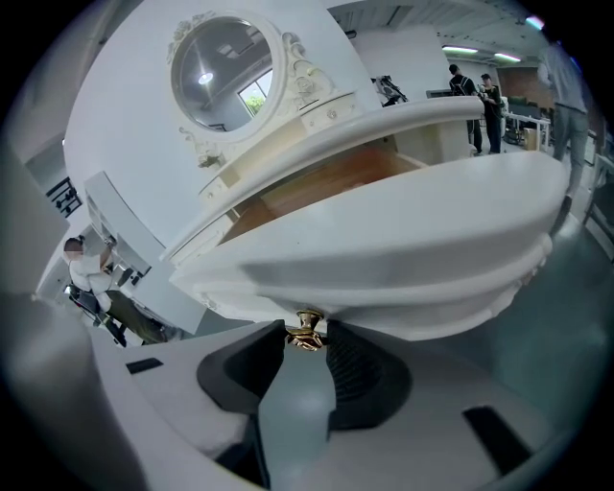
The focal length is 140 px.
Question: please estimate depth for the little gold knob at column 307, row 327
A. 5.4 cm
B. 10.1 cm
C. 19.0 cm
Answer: B

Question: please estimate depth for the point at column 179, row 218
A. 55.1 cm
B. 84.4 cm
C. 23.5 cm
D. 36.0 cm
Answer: B

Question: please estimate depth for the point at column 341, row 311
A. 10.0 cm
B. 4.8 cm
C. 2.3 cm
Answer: A

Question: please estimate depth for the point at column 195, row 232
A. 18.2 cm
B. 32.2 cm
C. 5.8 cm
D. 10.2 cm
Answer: B

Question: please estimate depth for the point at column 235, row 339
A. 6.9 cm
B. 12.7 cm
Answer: A

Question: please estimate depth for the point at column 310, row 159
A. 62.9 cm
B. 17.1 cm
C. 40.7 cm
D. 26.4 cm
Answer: B

